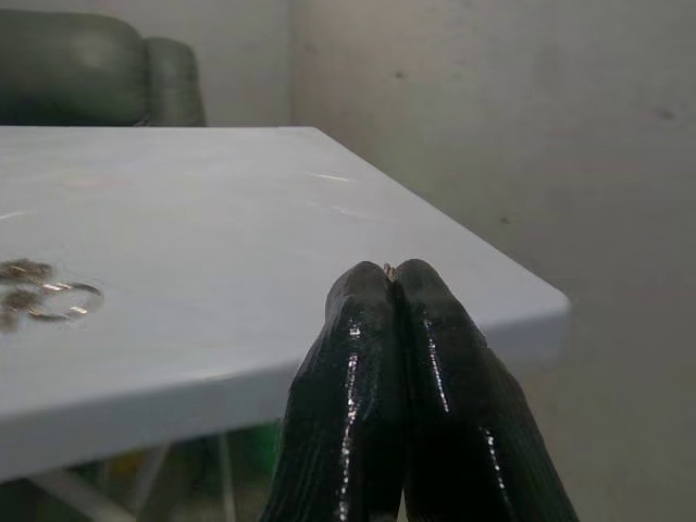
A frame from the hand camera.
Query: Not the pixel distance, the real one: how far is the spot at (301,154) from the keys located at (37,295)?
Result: Roughly 21.3 in.
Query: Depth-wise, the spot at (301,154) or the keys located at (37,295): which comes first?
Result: The keys located at (37,295).
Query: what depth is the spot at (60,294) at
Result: Roughly 12.1 in.
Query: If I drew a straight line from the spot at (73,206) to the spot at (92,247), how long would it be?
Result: Roughly 4.8 in.
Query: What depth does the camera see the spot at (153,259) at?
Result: Roughly 14.3 in.
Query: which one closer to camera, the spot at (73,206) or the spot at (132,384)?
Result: The spot at (132,384).
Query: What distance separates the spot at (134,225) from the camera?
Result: Roughly 16.7 in.
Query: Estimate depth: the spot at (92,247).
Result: Roughly 14.8 in.
